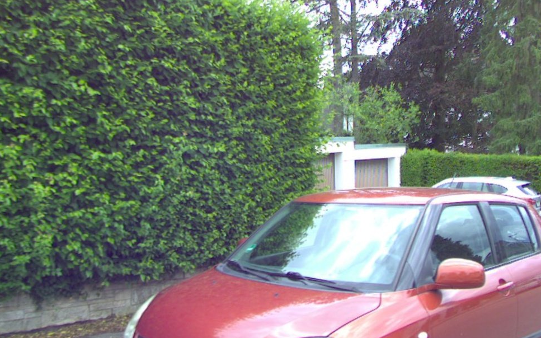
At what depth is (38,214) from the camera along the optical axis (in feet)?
14.6

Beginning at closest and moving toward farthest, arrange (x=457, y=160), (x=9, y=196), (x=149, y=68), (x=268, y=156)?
1. (x=9, y=196)
2. (x=149, y=68)
3. (x=268, y=156)
4. (x=457, y=160)

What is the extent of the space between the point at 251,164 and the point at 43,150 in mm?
2590

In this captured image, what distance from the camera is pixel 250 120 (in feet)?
20.9

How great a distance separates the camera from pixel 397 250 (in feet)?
17.1

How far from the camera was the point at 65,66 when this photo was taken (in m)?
4.65

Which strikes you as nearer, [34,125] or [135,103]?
[34,125]

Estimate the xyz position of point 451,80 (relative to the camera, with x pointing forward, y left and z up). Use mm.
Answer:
(29592, -8866, 4219)

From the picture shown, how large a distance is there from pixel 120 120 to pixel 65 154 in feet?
2.07

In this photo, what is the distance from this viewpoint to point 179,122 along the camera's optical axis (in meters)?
5.62

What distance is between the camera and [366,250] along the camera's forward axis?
4.51 m

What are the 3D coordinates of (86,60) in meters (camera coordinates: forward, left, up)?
(4.78, 1.63, 0.93)

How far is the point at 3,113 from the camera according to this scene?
4.28 m

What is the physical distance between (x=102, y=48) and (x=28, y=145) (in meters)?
1.09

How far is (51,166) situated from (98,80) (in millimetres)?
866

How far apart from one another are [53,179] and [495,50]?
64.4 feet

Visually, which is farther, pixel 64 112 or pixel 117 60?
pixel 117 60

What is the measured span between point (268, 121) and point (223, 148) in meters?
1.06

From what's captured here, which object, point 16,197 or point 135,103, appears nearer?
point 16,197

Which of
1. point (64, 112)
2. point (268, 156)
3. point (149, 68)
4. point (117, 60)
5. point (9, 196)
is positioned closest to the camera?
point (9, 196)

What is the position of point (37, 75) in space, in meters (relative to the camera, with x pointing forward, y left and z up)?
(4.45, 1.95, 0.76)

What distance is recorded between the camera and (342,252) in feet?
15.1

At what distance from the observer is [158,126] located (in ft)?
18.0
